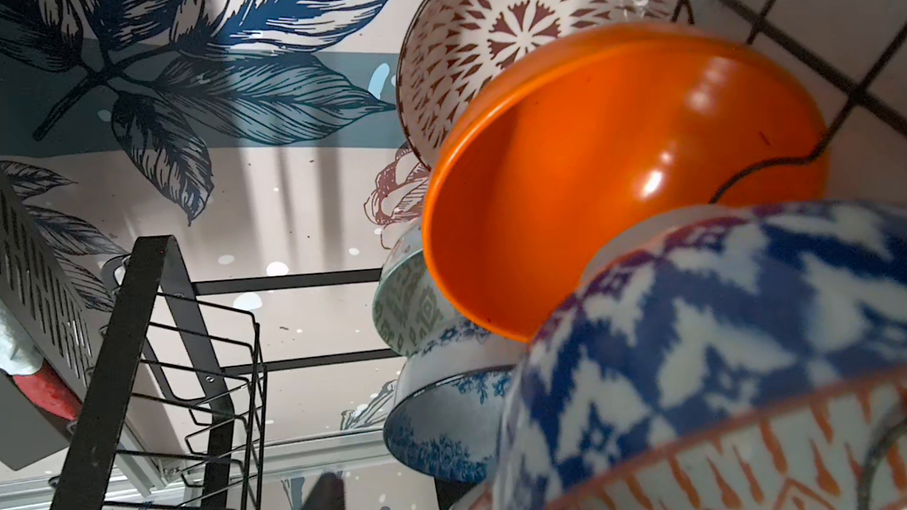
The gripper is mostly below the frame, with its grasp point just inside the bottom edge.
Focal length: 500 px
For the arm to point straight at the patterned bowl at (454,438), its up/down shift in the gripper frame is 12.7 centimetres down.
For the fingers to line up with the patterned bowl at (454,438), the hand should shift 1.5 centimetres to the right.
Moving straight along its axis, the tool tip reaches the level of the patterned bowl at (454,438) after 12.0 centimetres.
